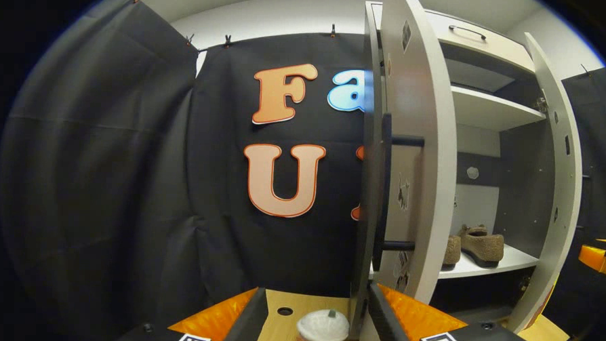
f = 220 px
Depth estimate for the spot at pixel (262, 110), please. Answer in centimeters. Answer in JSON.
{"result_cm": 84.9}
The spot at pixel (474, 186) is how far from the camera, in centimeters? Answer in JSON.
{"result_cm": 57.0}
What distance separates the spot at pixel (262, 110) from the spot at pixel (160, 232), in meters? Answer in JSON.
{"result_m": 0.694}
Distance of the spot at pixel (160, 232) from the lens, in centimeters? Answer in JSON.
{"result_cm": 68.9}
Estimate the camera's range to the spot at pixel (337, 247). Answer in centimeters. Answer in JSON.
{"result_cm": 76.1}
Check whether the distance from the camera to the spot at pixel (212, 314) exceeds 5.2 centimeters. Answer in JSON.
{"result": true}
